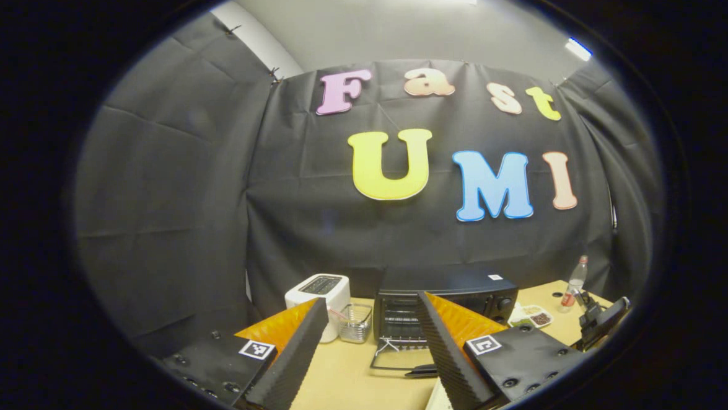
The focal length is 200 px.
Input: Could you estimate how far the spot at pixel (x=451, y=68) is from the camera, in meters? Tell me briefly.
Output: It's about 0.813 metres away.
Input: Depth-wise, the spot at pixel (x=528, y=197) or the spot at pixel (x=394, y=76): which comes first? Tell me briefly.
Output: The nearer one is the spot at pixel (x=528, y=197).
Input: What's the camera's distance to the spot at pixel (x=403, y=206), in meters? Tell me briefly.
Output: Approximately 0.757 metres.
Input: What distance separates the spot at pixel (x=382, y=190) from the camera, in meters? Tell me briefly.
Output: I'd say 0.774 metres.
Input: how far is the spot at pixel (x=403, y=206) from the spot at pixel (x=394, y=76) in real life
[meters] Tell me briefly.
Output: I'd say 0.835 metres.
Input: Can you tell how far the spot at pixel (x=357, y=299) is from the camera, in meters? Tell me briefly.
Output: It's roughly 0.738 metres from the lens.
Input: What's the distance from my viewpoint to the spot at pixel (x=409, y=222), in meters? Tell me briefly.
Output: The depth is 0.745 metres.
